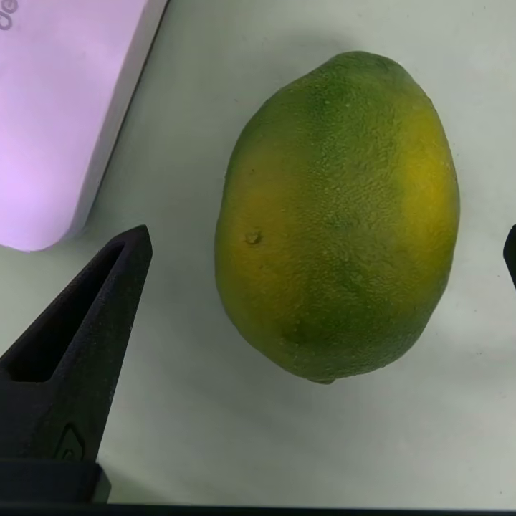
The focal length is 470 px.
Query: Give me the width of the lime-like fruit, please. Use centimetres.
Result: 5.5 centimetres.
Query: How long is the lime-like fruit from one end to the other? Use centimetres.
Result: 8.0 centimetres.
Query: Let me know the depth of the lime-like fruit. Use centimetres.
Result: 9.5 centimetres.
